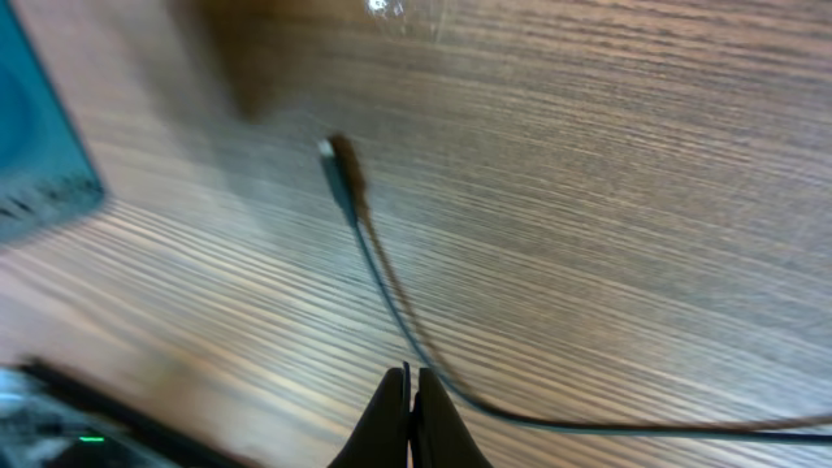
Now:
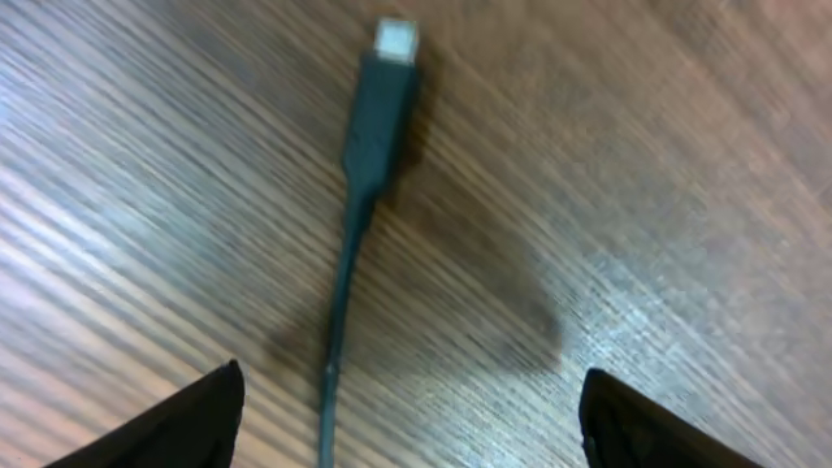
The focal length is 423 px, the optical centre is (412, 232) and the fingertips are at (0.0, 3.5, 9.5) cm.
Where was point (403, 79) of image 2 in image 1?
[333, 162]
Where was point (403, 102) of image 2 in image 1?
[339, 169]
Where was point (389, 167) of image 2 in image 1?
[349, 196]
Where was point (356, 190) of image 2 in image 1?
[345, 210]
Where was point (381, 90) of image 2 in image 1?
[330, 169]
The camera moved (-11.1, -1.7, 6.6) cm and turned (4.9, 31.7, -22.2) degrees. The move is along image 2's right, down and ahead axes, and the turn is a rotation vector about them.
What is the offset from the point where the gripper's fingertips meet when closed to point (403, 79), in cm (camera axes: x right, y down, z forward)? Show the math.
In image 1: (333, 162)
Lens distortion: small
Without the rotation = (333, 162) rotated by (-4.9, -31.7, 22.2) degrees = (80, 99)
Disparity in x = 80 - 403 = -323 px
Pixels from centre = 80 - 412 = -332 px
Depth = (focal length * move right - pixels from centre * move ahead) / disparity = (423 * (-11.1) - (-332) * 6.6) / (-323) = (-4695.3 - (-2191.2)) / (-323) = -2504.1 / (-323) = 7.8 cm
Right of the camera = (x - centre x) * depth / focal length = (403 - 412) * 7.8 / 423 = -0.2 cm
Down from the camera = (y - centre y) * depth / focal length = (79 - 232) * 7.8 / 423 = -2.8 cm
From the fingertips = (right, down, depth) - fingertips = (-0.2, -2.8, 7.8) - (0.0, 3.5, 9.5) = (-0.2, -6.3, -1.7) cm
Between the fingers? no
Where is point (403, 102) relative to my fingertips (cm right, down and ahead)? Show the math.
In image 1: (339, 169)
Lens distortion: small
Without the rotation = (339, 169) rotated by (-4.9, -31.7, 22.2) degrees = (85, 110)
Disparity in x = 85 - 403 = -318 px
Pixels from centre = 85 - 412 = -327 px
Depth = (focal length * move right - pixels from centre * move ahead) / disparity = (423 * (-11.1) - (-327) * 6.6) / (-318) = (-4695.3 - (-2158.2)) / (-318) = -2537.1 / (-318) = 8.0 cm
Right of the camera = (x - centre x) * depth / focal length = (403 - 412) * 8.0 / 423 = -0.2 cm
Down from the camera = (y - centre y) * depth / focal length = (102 - 232) * 8.0 / 423 = -2.5 cm
From the fingertips = (right, down, depth) - fingertips = (-0.2, -2.5, 8.0) - (0.0, 3.5, 9.5) = (-0.2, -6.0, -1.5) cm
Between the fingers? no
